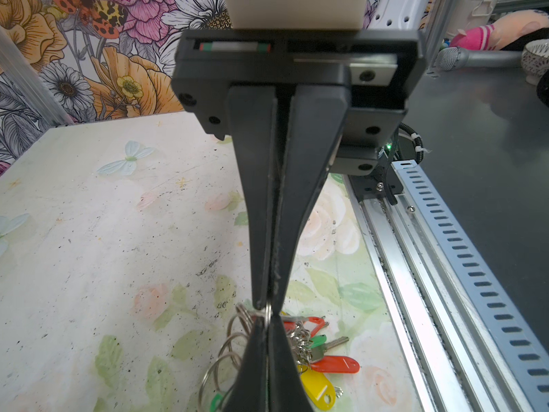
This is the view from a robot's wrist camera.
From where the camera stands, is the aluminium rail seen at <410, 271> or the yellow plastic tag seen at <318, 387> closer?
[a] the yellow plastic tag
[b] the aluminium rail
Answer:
a
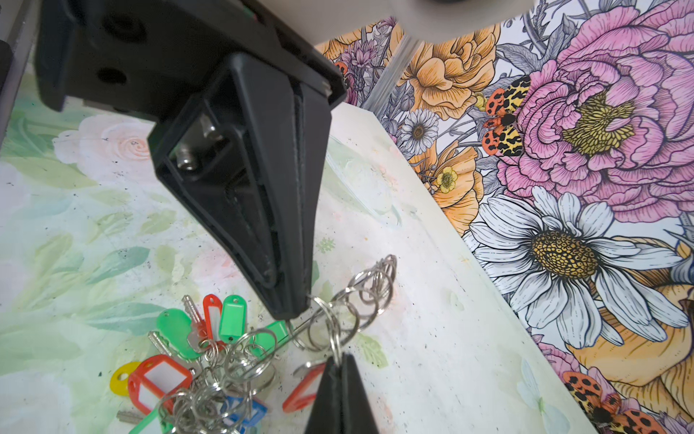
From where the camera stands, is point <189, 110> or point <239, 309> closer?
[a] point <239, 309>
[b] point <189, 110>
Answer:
b
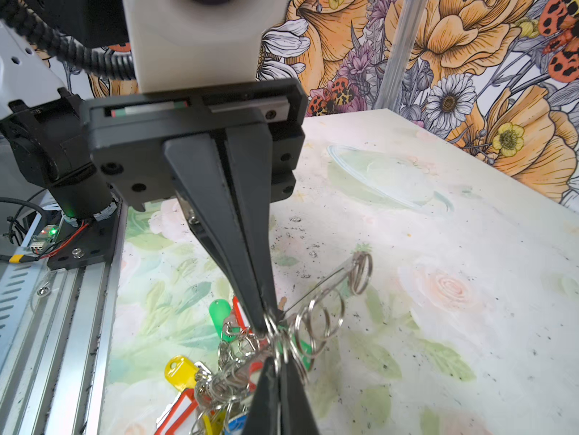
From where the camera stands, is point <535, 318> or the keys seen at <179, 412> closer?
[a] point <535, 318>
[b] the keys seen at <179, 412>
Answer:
b
